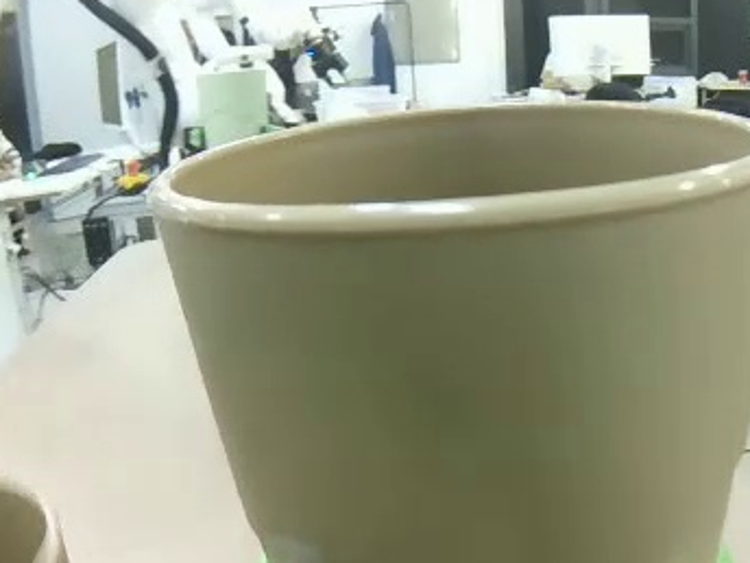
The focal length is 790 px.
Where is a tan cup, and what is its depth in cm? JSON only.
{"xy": [476, 324], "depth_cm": 6.2}
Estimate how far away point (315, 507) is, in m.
0.078
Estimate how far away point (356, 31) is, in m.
5.808
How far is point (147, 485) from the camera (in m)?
0.497
